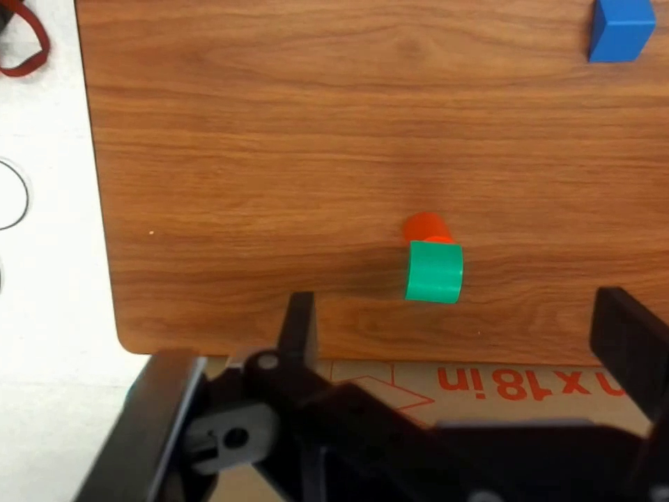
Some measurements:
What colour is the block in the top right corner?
The block in the top right corner is blue.
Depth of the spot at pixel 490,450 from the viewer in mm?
88 mm
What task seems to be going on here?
A gripper seems to be getting ready to pick up or move small coloured blocks on a wooden surface.
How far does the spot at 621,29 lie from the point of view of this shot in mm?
289 mm
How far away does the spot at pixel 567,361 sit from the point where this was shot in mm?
370 mm
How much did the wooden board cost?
I can't tell the board's price from the photo.
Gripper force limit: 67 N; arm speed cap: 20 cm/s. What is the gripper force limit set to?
67 N
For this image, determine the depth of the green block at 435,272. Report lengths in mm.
272 mm
